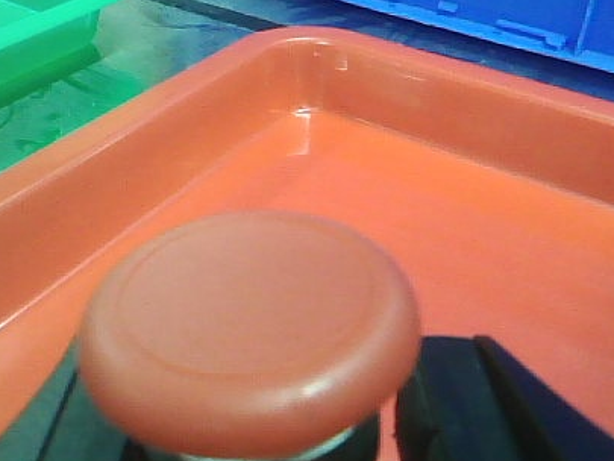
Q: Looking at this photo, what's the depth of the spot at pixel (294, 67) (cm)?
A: 30.3 cm
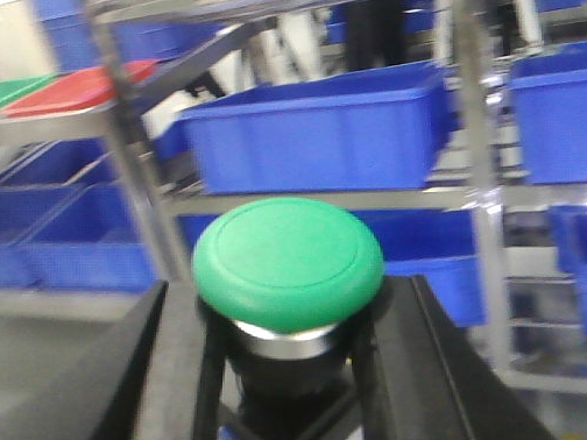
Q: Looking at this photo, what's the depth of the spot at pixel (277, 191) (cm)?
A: 108.6 cm
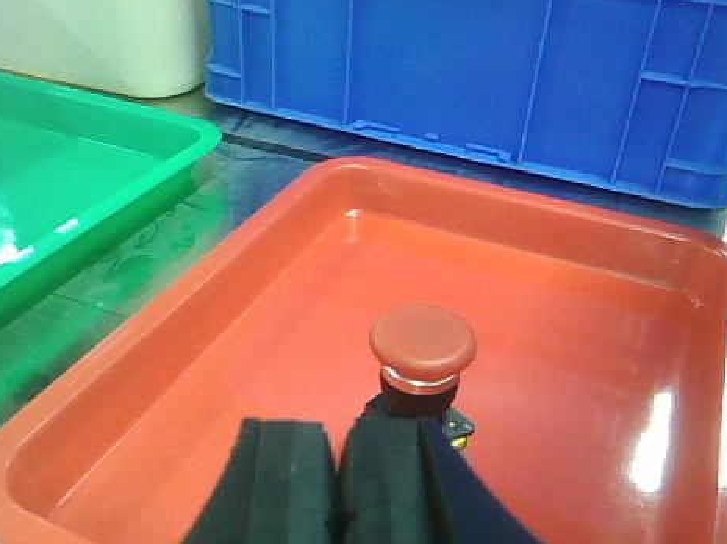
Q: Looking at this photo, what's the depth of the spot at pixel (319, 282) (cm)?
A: 43.1 cm
